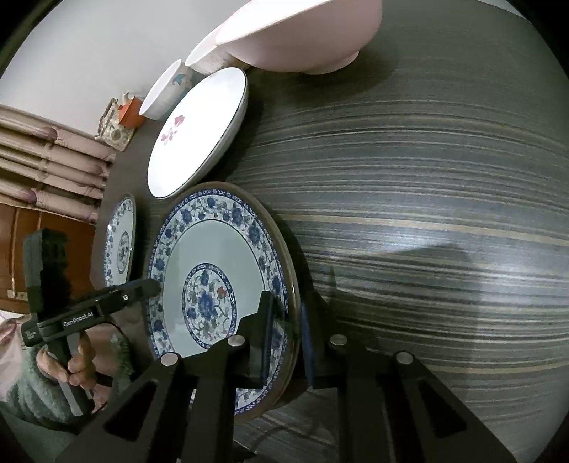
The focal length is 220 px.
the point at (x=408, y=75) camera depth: 11.5 centimetres
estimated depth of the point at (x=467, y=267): 8.5 centimetres
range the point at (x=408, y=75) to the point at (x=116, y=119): 65.4 centimetres
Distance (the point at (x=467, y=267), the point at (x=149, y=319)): 26.3 centimetres
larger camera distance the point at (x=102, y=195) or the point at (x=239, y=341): the point at (x=102, y=195)
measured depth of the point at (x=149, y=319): 18.4 centimetres
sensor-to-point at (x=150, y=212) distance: 26.4 centimetres
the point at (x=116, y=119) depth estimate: 39.4 centimetres
